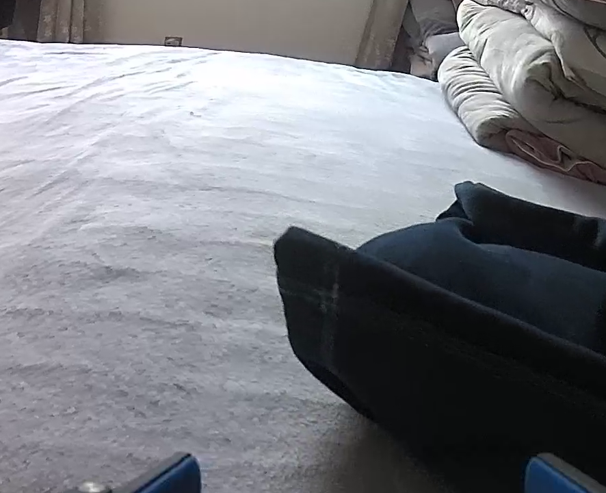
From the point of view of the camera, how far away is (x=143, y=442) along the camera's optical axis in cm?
24.2

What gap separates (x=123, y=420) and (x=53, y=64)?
3.661 ft

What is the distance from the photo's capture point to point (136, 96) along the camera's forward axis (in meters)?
0.845

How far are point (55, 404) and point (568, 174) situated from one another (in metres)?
0.868

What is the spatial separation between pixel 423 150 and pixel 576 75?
0.303 meters

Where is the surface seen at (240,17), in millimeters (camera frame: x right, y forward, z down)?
(-316, 2242, -1094)

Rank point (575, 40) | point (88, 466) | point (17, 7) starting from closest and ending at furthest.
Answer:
1. point (88, 466)
2. point (575, 40)
3. point (17, 7)

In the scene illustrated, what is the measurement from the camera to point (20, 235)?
40.1 cm

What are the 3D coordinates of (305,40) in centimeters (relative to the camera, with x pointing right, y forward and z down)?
(-1.0, 230.9, -99.1)

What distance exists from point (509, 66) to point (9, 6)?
80.13 inches

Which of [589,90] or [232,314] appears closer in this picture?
[232,314]

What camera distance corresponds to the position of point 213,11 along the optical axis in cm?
221.8

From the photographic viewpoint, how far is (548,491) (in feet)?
0.342

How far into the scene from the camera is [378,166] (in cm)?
66.3

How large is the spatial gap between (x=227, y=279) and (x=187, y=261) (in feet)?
0.128

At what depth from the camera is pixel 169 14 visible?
220.2 cm

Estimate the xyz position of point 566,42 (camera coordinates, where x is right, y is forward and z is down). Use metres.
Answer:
(0.426, 0.732, -0.365)

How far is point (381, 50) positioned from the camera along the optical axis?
2220 mm

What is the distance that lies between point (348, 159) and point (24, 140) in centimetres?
44.4

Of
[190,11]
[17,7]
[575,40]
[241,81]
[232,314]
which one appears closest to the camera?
[232,314]

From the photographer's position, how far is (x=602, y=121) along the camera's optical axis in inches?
31.14

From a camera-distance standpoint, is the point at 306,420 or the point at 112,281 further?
the point at 112,281

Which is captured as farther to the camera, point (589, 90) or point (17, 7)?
point (17, 7)
